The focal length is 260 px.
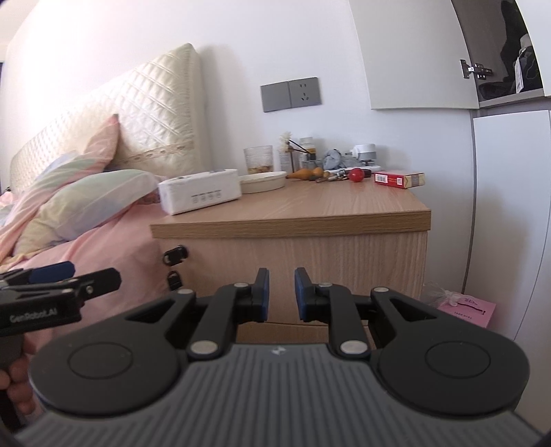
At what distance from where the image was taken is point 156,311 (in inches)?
2.94

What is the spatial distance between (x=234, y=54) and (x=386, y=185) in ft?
2.039

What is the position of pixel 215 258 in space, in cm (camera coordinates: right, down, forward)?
(-9.2, 6.5, 35.8)

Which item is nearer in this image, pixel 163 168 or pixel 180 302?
pixel 180 302

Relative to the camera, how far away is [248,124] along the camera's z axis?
74.5 cm

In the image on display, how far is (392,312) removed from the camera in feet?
0.238

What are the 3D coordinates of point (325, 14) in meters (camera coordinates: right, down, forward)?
(0.140, -0.598, 0.593)

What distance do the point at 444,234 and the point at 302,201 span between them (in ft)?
1.905

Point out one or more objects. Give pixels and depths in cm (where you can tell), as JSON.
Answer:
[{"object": "red box", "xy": [399, 180], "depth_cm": 38.3}, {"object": "shallow cream dish", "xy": [263, 181], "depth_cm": 51.5}, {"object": "white tissue pack", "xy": [200, 191], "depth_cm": 42.0}, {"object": "glass", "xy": [258, 160]}, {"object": "red ball", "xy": [357, 174], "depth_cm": 49.0}]

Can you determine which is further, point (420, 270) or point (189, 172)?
point (189, 172)

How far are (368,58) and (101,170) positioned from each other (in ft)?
2.745

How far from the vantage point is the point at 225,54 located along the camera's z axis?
0.697 metres

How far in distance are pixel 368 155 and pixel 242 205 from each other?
0.390m

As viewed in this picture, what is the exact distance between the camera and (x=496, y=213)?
1.640 feet

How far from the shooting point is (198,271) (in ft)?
1.233

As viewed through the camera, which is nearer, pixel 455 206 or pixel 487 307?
pixel 487 307

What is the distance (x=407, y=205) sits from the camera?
285 millimetres

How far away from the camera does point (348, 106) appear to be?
0.663m
